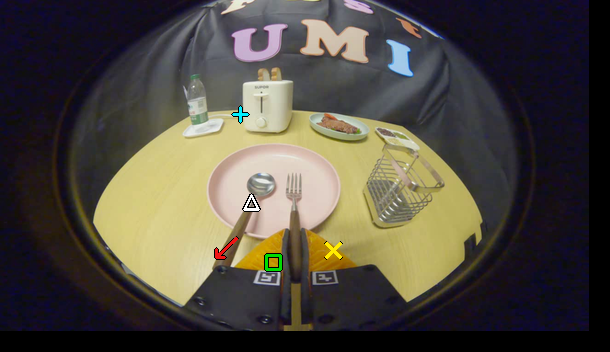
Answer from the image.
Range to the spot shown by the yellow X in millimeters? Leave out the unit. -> 96
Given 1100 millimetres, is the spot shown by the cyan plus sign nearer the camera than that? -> yes
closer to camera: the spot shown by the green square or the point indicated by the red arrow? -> spot shown by the green square
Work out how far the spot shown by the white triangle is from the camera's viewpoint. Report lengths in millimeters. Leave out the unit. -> 183
